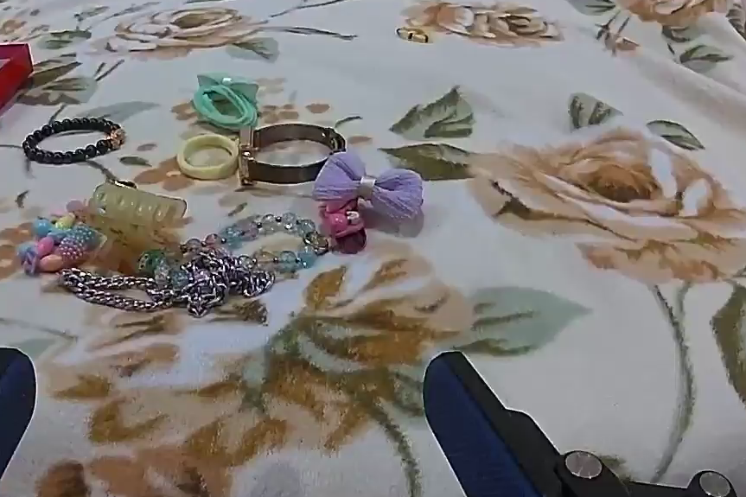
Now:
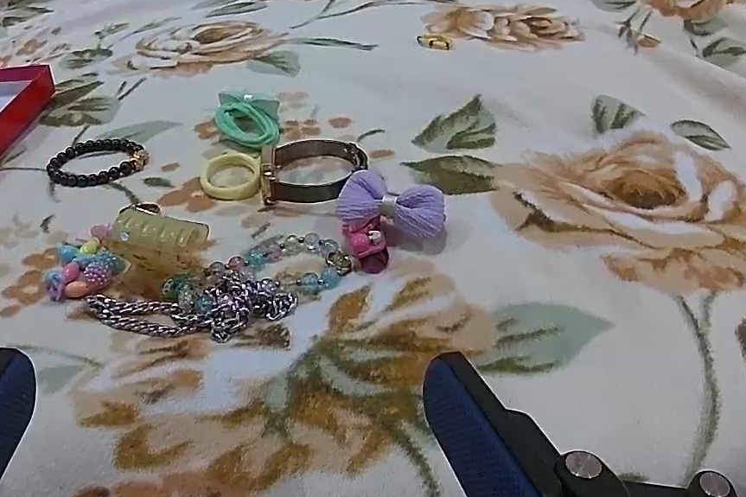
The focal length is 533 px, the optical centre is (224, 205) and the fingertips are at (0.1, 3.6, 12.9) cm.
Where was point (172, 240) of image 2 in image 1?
[149, 215]
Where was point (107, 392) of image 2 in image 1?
[81, 365]
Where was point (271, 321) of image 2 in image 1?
[248, 297]
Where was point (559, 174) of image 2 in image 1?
[535, 165]
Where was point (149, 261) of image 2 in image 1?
[125, 235]
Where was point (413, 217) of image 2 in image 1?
[391, 199]
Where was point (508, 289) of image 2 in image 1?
[485, 272]
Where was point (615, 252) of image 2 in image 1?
[590, 241]
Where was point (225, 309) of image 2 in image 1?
[201, 284]
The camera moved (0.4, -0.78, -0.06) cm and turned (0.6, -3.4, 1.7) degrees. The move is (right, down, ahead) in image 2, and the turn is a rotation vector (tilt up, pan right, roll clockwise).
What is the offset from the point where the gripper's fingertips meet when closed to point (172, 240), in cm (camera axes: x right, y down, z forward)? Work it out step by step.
Match in image 1: (149, 215)
Lens distortion: small
Corrected for the turn = (149, 215) rotated by (-0.6, 3.4, -1.7) degrees = (181, 222)
Disparity in y = 222 - 240 = -18 px
Pixels from centre = 222 - 205 = 17 px
Depth = (focal length · move down - pixels from centre · move ahead) / disparity = (533 · (-0.78) - 17 · (-0.06)) / (-18) = (-415.74 - (-1.02)) / (-18) = -414.72 / (-18) = 23.0 cm
Right of the camera = (x - centre x) · depth / focal length = (172 - 224) · 23.0 / 533 = -2.2 cm
Down from the camera = (y - centre y) · depth / focal length = (240 - 205) · 23.0 / 533 = 1.5 cm
From the fingertips = (right, down, depth) - fingertips = (-2.2, 1.5, 23.0) - (0.1, 3.6, 12.9) = (-2.3, -2.1, 10.1) cm
Is that point where the fingertips would close? no
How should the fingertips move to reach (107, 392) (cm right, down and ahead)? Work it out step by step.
Match in image 1: (81, 365)
Lens distortion: too large to triangulate
Depth by eye ≈ 19.1 cm
Right of the camera ≈ -4.5 cm
Down from the camera ≈ 7.1 cm
From the fingertips = (right, down, depth) - fingertips = (-4.5, 7.1, 19.1) - (0.1, 3.6, 12.9) = (-4.6, 3.5, 6.2) cm
Is that point where the fingertips would close? no
